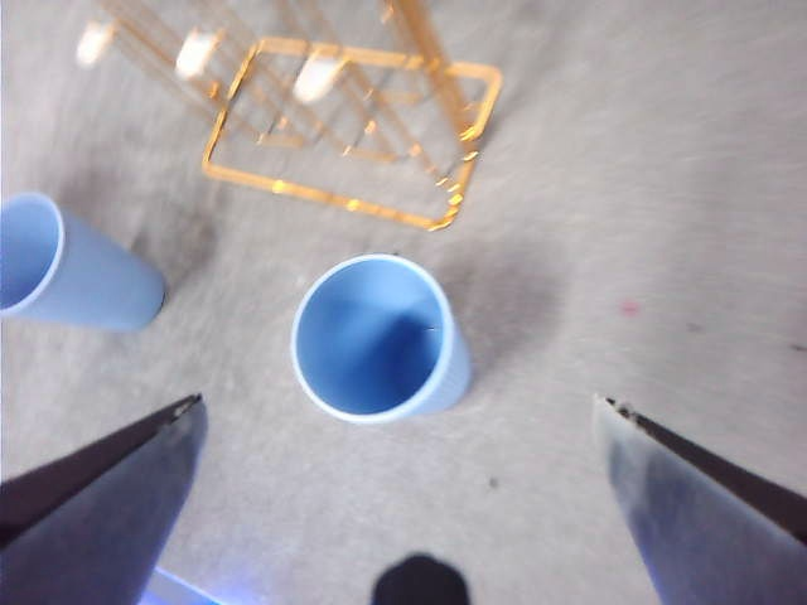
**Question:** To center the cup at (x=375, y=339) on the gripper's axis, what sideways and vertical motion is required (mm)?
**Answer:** left: 23 mm, then down: 76 mm

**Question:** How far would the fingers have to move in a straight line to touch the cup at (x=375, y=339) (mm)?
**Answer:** ~216 mm

